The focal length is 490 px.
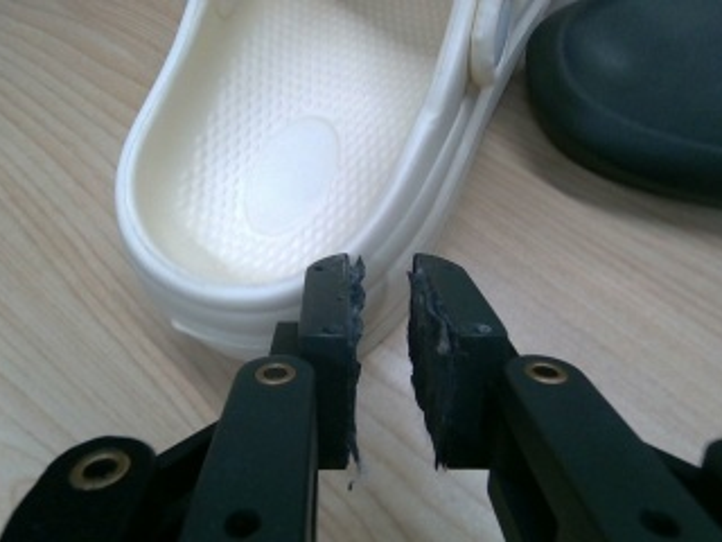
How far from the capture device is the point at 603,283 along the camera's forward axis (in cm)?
15.7

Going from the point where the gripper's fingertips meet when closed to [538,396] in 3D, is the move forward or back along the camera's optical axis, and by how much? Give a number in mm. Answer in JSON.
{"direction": "back", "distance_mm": 46}

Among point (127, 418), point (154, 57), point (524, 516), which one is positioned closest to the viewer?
point (524, 516)

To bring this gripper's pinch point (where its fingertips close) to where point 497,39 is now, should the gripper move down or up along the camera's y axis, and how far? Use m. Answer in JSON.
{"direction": "up", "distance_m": 0.068}

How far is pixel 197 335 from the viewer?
13.4 centimetres

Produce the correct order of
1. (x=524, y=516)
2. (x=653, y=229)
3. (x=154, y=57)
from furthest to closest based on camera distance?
1. (x=154, y=57)
2. (x=653, y=229)
3. (x=524, y=516)

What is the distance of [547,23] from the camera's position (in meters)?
0.173

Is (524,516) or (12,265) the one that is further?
(12,265)

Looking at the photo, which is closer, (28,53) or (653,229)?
(653,229)

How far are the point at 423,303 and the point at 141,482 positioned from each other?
5.3 centimetres

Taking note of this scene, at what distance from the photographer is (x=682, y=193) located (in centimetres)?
15.7

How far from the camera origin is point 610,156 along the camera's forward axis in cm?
15.5

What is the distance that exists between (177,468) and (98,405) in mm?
102

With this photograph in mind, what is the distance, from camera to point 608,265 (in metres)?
0.159

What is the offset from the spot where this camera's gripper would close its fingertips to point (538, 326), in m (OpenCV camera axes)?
(0.049, 0.010, 0.039)

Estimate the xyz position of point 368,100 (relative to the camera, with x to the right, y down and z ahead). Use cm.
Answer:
(0.3, -6.5, 18.8)

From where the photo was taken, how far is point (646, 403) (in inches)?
5.55

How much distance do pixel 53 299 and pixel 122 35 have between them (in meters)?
0.127

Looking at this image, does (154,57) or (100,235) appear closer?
(100,235)

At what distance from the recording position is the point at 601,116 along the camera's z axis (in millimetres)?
154

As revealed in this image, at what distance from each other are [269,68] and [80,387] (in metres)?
0.135

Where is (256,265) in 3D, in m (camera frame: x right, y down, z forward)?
(-0.034, -0.002, 0.159)

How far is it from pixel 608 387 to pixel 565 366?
8.3cm

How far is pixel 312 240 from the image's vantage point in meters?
0.165

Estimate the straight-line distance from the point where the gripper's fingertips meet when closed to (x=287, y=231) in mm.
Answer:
64

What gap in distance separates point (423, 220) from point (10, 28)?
221mm

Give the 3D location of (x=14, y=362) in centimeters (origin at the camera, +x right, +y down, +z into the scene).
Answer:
(-11.1, 2.9, 15.2)
